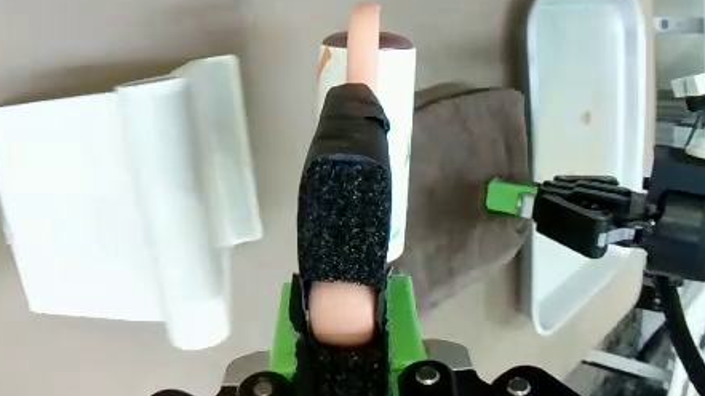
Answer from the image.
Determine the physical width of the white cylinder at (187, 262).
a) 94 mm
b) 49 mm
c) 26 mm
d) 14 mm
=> c) 26 mm
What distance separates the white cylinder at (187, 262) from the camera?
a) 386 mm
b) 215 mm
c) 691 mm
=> b) 215 mm
